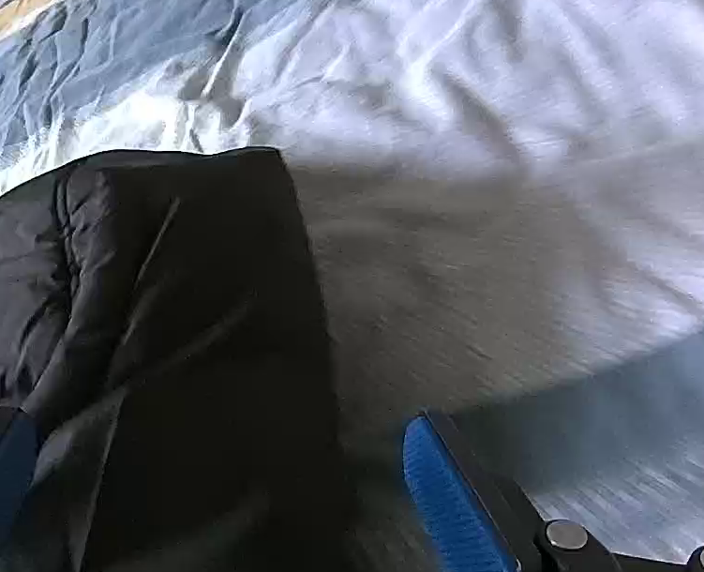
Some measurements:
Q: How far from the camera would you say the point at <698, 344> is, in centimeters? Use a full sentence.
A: The point at <698, 344> sits 17.6 centimeters from the camera.
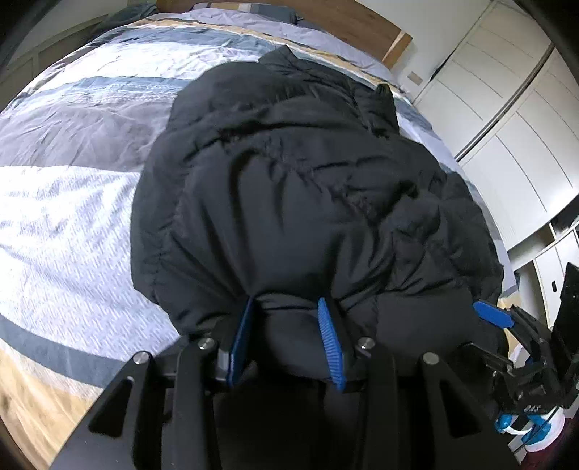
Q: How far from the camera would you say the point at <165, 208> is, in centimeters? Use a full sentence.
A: The point at <165, 208> sits 10.1 centimeters from the camera.
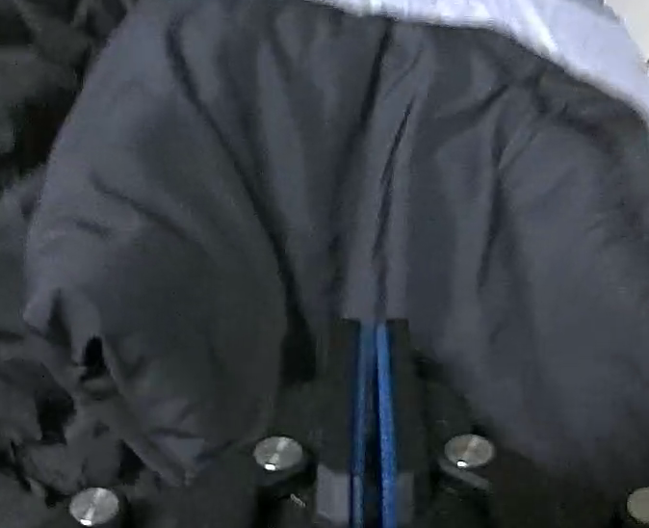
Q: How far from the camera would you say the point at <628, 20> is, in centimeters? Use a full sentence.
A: The point at <628, 20> sits 157.2 centimeters from the camera.
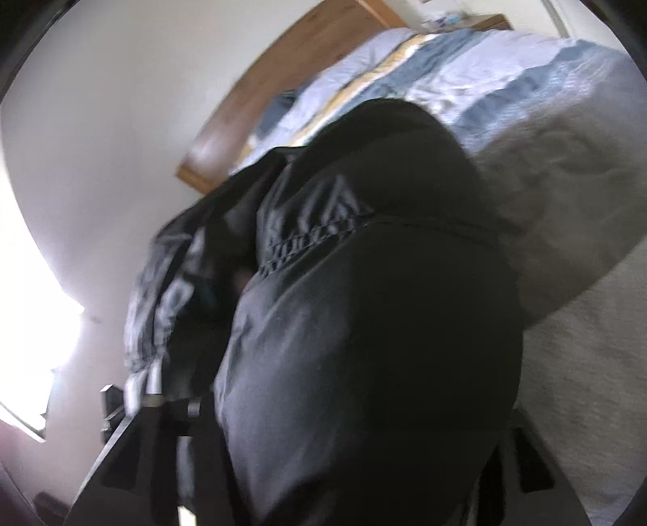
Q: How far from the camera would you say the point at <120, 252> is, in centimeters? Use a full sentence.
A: The point at <120, 252> sits 125.6 centimeters from the camera.
